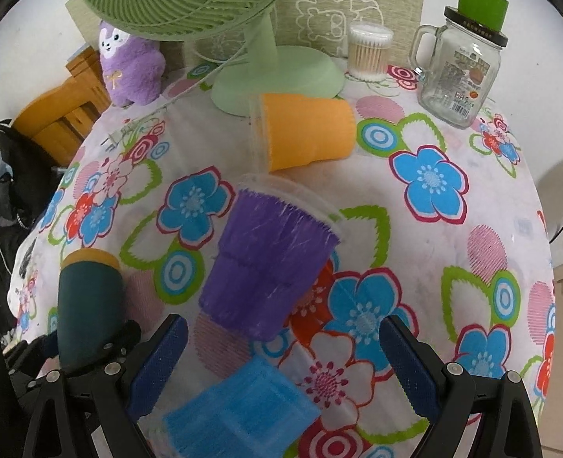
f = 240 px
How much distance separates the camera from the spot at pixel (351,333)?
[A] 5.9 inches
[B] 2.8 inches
[A] 5.9 inches
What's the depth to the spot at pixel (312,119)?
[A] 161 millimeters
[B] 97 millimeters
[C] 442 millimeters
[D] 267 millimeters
[A] 161 millimeters
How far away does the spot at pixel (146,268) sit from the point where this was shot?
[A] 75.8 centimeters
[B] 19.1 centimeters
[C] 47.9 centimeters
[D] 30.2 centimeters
[B] 19.1 centimeters
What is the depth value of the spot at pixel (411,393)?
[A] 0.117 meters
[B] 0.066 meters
[B] 0.066 meters
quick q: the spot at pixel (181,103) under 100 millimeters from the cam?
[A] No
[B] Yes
[A] No
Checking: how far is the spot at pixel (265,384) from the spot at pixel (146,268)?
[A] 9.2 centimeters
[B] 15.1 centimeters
[B] 15.1 centimeters
